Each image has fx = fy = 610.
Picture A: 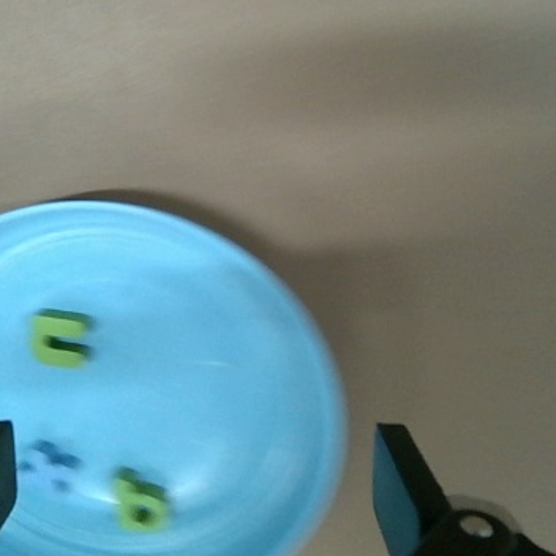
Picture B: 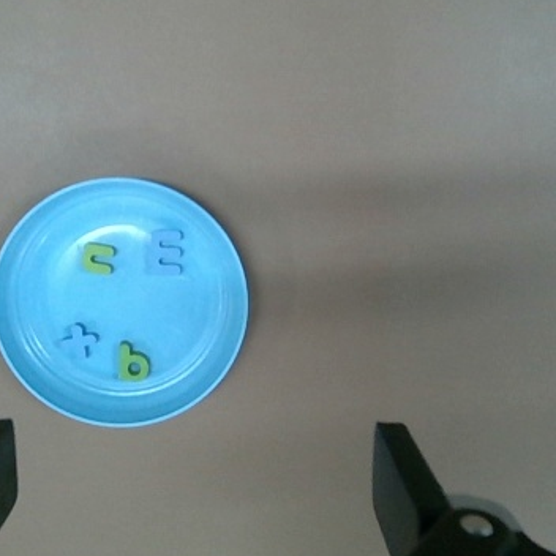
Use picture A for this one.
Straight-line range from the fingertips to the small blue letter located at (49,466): 6.1 in.
